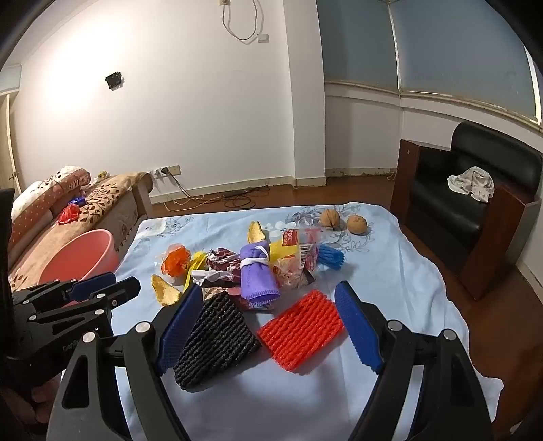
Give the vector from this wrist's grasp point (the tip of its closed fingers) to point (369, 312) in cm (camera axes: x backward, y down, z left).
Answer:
(4.7, 0.1, -4.4)

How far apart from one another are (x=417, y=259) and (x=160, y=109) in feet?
6.253

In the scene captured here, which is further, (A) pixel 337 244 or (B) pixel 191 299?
(A) pixel 337 244

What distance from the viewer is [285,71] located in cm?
133.1

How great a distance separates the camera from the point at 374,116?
1.703m

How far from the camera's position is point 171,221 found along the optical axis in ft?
1.374

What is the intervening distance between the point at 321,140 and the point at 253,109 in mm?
619

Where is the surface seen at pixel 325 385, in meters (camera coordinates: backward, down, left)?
(-0.152, 0.147, -0.053)

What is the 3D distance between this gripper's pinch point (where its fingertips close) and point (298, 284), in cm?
12.2

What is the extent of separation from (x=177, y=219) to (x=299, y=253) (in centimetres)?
30.4

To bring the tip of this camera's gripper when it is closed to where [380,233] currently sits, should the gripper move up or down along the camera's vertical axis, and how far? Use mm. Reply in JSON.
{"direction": "up", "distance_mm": 31}

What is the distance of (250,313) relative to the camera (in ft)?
0.769

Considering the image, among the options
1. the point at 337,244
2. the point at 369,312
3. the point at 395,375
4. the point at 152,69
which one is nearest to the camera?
the point at 395,375

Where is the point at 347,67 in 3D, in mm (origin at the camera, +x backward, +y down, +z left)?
(-1414, -1519, -719)

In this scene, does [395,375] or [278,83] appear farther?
[278,83]

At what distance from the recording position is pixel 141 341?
0.060 m

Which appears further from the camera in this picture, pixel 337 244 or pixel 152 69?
pixel 152 69

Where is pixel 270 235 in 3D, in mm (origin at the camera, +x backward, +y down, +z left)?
(-368, 9, -1)

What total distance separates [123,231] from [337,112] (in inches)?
75.63

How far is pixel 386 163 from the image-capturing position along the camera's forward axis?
6.622ft

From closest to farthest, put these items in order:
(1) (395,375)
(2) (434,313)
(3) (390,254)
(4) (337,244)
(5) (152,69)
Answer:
(1) (395,375), (2) (434,313), (3) (390,254), (4) (337,244), (5) (152,69)

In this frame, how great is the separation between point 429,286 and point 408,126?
226.7cm

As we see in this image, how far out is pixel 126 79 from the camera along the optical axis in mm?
1119

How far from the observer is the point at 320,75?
51.03 inches

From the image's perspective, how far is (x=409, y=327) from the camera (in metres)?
0.184

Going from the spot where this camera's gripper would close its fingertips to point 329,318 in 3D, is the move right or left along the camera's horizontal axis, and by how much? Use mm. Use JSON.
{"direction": "right", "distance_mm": 61}

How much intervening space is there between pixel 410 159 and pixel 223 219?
118.6 centimetres
